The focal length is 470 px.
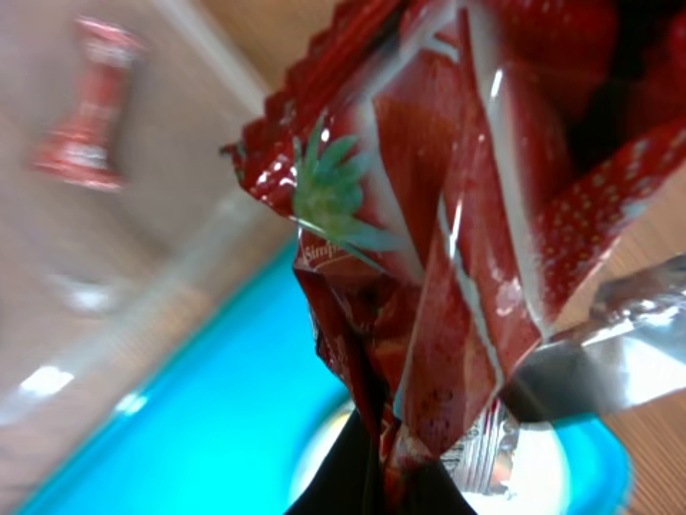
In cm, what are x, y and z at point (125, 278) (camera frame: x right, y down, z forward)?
(-13.1, 1.3, 29.3)

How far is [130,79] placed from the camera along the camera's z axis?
27.2cm

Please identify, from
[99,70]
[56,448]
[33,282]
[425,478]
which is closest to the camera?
[425,478]

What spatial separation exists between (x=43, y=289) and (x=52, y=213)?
47 mm

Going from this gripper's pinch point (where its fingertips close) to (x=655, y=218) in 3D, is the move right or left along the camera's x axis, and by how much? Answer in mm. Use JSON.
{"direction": "right", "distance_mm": 204}

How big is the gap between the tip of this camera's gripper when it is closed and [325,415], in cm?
22.7

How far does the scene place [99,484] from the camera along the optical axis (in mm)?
314

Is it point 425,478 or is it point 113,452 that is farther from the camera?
point 113,452

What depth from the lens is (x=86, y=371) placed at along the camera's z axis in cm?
30.4

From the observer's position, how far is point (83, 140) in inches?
10.81

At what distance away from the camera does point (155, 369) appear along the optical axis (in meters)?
0.305

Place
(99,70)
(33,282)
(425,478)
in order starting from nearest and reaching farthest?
(425,478), (99,70), (33,282)

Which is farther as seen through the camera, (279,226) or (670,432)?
(670,432)

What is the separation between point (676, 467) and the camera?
332 mm

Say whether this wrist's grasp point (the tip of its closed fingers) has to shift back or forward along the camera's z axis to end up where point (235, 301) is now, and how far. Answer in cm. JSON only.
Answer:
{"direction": "forward", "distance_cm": 20.2}

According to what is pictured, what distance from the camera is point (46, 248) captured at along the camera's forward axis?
289mm

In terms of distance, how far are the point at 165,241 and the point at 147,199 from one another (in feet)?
0.086

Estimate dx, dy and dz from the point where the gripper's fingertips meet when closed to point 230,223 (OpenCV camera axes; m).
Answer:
(-0.075, -0.054, 0.194)

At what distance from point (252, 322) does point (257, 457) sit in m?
0.093

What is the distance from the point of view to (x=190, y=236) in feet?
0.950

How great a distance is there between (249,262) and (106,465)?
16.2cm

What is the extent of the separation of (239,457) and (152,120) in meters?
0.218

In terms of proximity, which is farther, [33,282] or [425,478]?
[33,282]

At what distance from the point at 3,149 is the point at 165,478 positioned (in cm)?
22.2

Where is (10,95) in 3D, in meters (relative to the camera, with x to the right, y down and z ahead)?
(-0.183, -0.090, 0.272)

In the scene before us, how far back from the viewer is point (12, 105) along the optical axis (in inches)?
10.75

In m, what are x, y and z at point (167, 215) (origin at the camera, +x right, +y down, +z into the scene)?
(-0.104, -0.025, 0.287)
